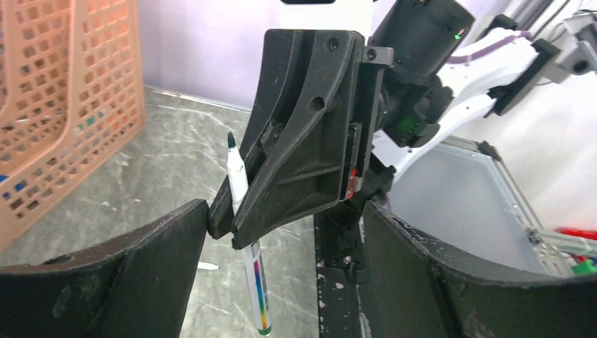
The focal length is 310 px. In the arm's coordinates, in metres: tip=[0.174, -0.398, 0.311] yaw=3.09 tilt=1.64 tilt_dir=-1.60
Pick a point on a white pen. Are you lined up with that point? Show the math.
White pen: pixel (235, 165)
Spot straight below the gripper: (280, 218)
Error right in the picture ≈ -0.027 m
Error up in the picture ≈ 0.006 m
Picture right, in the arm's axes = (cos(yaw), sin(yaw)) = (cos(3.09), sin(3.09)) = (-0.999, 0.052)
Picture up, in the arm's axes = (-sin(yaw), cos(yaw)) = (-0.052, -0.999)
Move = error right × picture right + error up × picture up = -0.027 × (-0.999, 0.052) + 0.006 × (-0.052, -0.999) = (0.027, -0.007) m
Target = tip + move = (0.174, -0.398) + (0.027, -0.007) = (0.201, -0.405) m
Length of the move = √(0.027² + (-0.007)²) = 0.028 m
Lined up (within 0.02 m)? 0.028 ≥ 0.02, so no
